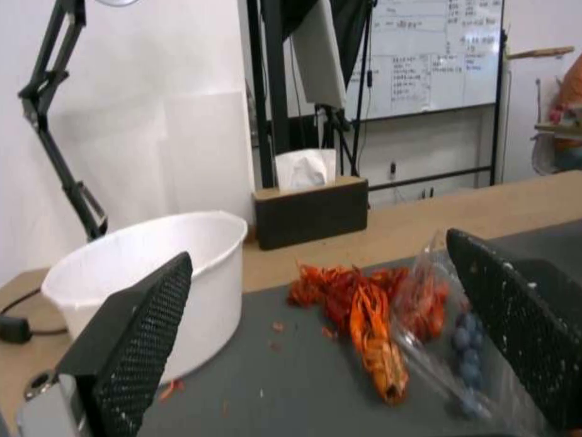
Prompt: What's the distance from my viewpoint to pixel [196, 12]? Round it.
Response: 60 cm

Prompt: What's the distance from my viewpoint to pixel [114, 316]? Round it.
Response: 8 cm

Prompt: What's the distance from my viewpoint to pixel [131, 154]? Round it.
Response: 63 cm

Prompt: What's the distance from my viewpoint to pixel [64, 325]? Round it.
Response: 44 cm

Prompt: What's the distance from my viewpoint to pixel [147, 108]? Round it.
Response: 62 cm

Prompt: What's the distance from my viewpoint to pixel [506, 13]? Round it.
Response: 273 cm

